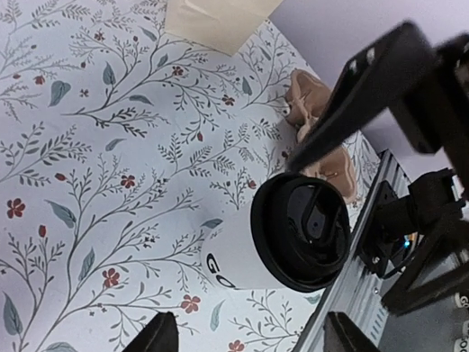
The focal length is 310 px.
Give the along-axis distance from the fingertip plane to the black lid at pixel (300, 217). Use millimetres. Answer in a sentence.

Projected onto the approach axis, the distance from the fingertips to the black lid at pixel (300, 217) comes to 101 millimetres.

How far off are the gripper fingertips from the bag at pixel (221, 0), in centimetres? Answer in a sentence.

The distance from the fingertips to the bag at pixel (221, 0) is 36.1 centimetres.

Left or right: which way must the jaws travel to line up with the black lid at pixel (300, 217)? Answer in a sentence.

From the hand's current position, the black lid at pixel (300, 217) is to the right.

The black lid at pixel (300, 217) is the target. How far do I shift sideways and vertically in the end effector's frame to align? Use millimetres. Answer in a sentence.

To line the gripper up with the black lid at pixel (300, 217) in its own frame, it should move 31 millimetres to the right and 23 millimetres down.

